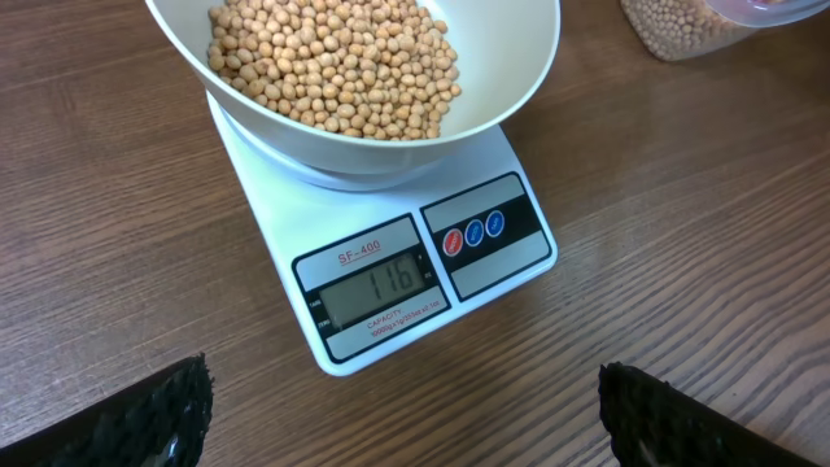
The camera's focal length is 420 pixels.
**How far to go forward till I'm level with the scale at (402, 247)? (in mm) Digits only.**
126

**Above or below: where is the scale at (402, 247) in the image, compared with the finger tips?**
above

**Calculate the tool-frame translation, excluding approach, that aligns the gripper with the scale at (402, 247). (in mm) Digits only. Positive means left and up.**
6, -32

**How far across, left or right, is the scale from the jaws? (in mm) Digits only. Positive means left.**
6

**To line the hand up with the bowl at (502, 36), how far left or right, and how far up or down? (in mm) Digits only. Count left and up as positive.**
-45, 69

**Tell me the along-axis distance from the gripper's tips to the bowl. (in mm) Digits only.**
166

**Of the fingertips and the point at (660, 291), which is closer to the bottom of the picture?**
the fingertips

